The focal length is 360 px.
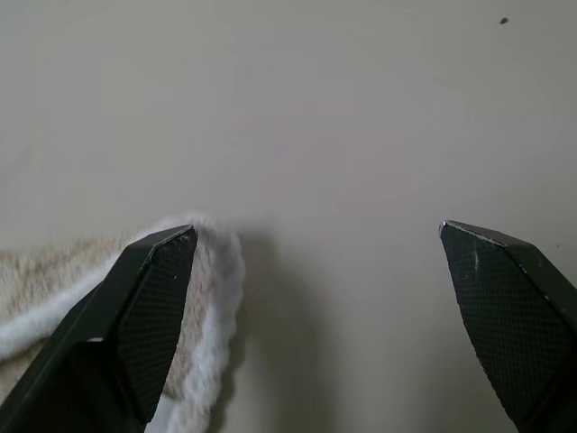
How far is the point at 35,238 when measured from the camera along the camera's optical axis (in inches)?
4.95

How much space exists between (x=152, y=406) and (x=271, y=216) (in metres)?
0.069

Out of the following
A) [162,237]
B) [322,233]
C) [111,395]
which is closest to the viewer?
[111,395]

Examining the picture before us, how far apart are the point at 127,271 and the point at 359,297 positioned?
7.3cm

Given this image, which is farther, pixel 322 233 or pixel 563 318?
pixel 322 233

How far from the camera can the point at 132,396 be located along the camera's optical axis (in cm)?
6.2

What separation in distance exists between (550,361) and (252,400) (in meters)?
0.078

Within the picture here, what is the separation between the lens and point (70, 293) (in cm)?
11.3

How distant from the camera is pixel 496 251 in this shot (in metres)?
0.075

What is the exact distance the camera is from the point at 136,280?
67 millimetres

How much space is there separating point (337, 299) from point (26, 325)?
9.7 centimetres

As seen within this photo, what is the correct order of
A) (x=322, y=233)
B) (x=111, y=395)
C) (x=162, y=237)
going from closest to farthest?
(x=111, y=395), (x=162, y=237), (x=322, y=233)

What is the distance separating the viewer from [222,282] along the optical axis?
0.115m

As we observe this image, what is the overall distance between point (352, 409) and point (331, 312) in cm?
2.8

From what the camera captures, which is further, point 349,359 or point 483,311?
point 349,359

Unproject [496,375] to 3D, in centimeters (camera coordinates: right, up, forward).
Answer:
(4.5, -3.4, 7.5)

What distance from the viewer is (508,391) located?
0.235 ft

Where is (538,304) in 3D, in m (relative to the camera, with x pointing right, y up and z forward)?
(0.046, -0.016, 0.064)

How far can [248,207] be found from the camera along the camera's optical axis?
0.412 ft

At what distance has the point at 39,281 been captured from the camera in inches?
4.57

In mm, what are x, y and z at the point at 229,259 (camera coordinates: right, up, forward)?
(-18, -14, 117)

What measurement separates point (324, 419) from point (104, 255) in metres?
0.087
